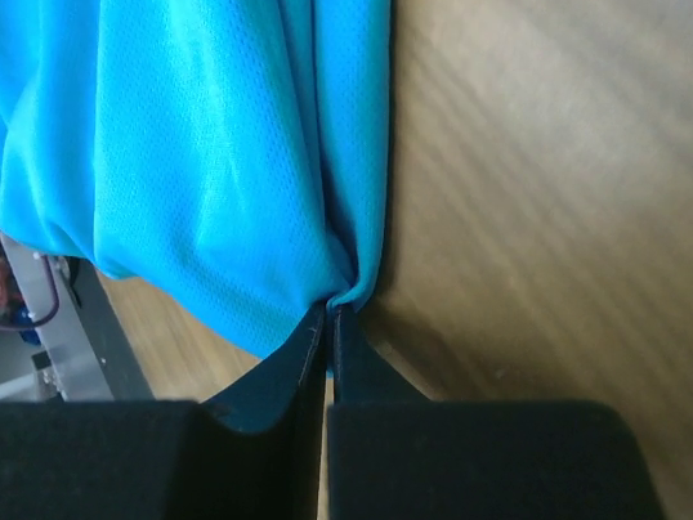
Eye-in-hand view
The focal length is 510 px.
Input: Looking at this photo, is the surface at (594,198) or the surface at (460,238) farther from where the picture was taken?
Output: the surface at (460,238)
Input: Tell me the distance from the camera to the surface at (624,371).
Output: approximately 9.6 cm
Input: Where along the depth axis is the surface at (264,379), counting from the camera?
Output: approximately 9.1 cm
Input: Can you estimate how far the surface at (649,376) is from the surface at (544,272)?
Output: approximately 2.7 cm
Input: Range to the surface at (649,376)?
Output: approximately 9.2 cm
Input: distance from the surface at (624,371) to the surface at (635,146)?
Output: approximately 4.3 cm
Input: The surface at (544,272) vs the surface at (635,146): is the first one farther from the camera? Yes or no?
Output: yes
